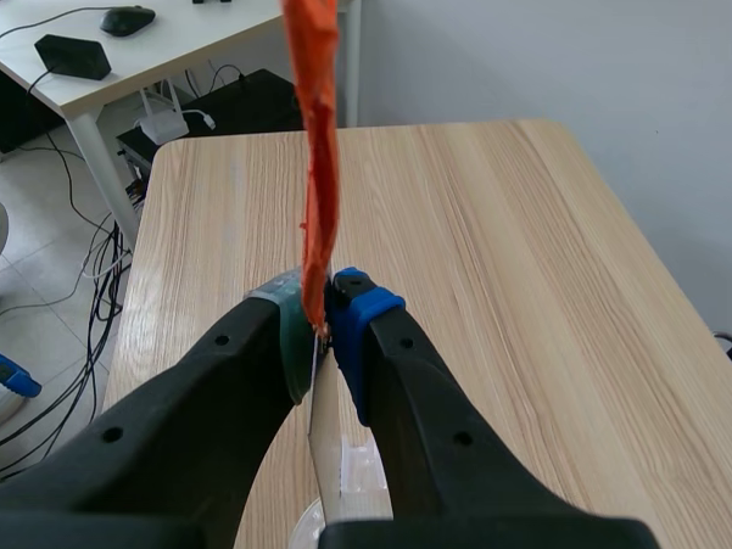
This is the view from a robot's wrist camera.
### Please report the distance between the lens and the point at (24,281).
Depth: 1392 mm.

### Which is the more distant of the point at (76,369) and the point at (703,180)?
I think the point at (76,369).

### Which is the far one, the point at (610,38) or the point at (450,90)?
It's the point at (450,90).

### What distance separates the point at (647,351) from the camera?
Roughly 469 mm from the viewpoint.

